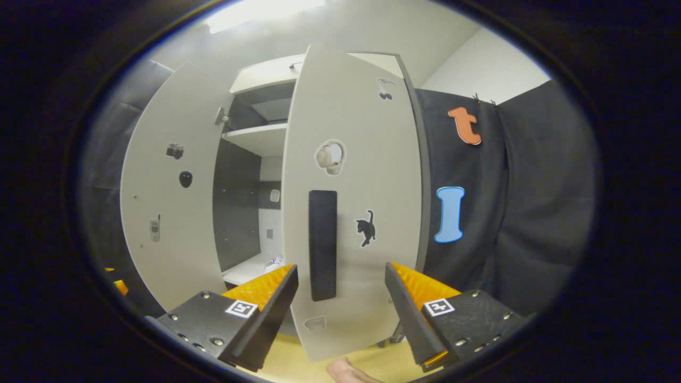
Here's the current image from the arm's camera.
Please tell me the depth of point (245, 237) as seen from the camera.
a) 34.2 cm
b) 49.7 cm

b)

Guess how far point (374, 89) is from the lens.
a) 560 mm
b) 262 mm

b)

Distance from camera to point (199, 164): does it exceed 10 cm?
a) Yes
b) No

a)

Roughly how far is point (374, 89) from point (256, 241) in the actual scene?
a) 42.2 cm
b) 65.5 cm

b)

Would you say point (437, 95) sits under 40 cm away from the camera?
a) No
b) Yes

a)

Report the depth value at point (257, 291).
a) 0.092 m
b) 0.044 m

a)

